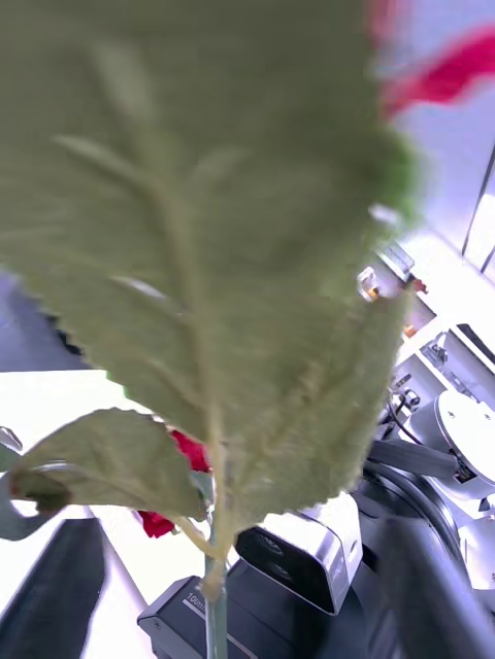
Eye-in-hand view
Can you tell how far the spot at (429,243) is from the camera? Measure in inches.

182.9in

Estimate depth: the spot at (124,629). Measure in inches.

16.9in

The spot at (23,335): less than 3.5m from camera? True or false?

true

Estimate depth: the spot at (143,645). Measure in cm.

43.5cm

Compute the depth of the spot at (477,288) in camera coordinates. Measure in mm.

4579mm

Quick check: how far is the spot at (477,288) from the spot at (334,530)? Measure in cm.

519.8cm

